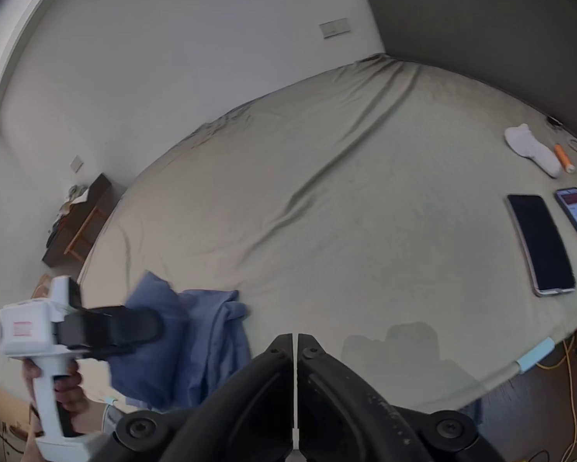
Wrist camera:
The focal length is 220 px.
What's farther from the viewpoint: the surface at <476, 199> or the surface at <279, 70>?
The surface at <279, 70> is more distant.
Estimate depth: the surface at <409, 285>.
The camera is 21.8 centimeters from the surface at <409, 285>.
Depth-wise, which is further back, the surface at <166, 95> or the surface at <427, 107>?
Farther: the surface at <166, 95>
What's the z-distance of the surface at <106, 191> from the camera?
148.5 centimeters, roughly.
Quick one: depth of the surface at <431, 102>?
I'd estimate 44.5 centimeters.
